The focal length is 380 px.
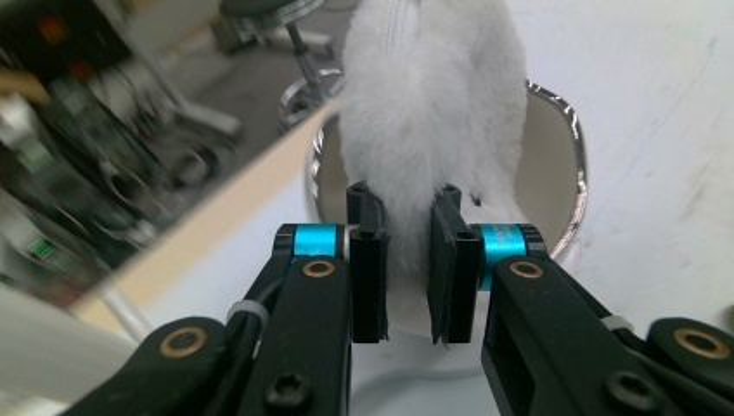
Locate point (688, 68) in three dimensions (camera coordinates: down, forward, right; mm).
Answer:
(-107, 287, 247)

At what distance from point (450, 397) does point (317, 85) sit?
1.19m

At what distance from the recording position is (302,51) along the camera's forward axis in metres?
1.13

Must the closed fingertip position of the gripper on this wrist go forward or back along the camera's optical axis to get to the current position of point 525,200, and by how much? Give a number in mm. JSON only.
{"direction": "forward", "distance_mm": 82}

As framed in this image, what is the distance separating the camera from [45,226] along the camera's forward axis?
1170 mm

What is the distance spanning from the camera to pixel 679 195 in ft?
0.75

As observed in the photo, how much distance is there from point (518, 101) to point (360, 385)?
16.1cm

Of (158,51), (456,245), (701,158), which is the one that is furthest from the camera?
(158,51)

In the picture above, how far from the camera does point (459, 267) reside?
8.1 cm

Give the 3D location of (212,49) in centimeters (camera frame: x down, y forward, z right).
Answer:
(-87.1, 205.1, -85.1)

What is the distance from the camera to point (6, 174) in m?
1.05

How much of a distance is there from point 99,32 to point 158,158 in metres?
1.08

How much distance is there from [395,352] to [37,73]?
2.65 metres

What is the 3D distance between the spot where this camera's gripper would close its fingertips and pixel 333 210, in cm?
6.1

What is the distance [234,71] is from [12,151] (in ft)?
3.18

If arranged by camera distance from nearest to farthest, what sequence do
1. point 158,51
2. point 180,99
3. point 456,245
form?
point 456,245, point 158,51, point 180,99

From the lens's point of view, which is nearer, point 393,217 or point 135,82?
point 393,217

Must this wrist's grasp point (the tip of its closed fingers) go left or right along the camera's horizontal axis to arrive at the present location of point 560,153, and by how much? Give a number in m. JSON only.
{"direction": "right", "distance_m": 0.084}

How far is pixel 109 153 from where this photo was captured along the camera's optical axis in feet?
4.26

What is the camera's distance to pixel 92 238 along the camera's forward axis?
1214 millimetres

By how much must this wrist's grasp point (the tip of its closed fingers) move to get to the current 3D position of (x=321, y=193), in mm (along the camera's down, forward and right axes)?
(-14, 56, -30)

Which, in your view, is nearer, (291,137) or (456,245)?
(456,245)

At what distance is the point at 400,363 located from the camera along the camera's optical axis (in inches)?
7.89

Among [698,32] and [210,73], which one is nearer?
[698,32]

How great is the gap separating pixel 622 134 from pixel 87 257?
1504 millimetres

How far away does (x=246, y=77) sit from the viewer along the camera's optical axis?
1.77 metres

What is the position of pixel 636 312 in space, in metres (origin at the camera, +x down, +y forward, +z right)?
(0.055, 0.197, 0.142)
